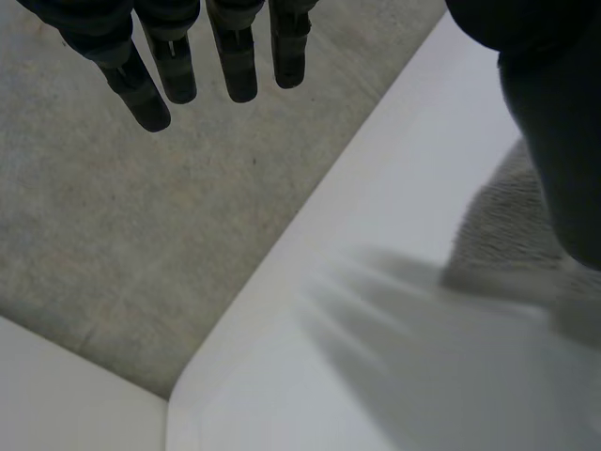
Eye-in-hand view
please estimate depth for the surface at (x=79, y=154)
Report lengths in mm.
Approx. 472 millimeters
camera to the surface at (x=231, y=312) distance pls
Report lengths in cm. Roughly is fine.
Approx. 52 centimeters
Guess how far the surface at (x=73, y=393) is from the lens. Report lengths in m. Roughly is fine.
Approx. 0.41 meters
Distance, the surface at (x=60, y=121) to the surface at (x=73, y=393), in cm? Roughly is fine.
Approx. 33 centimeters
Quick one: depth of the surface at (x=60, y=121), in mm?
Approx. 461 millimeters
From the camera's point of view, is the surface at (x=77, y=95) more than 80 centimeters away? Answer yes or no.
No
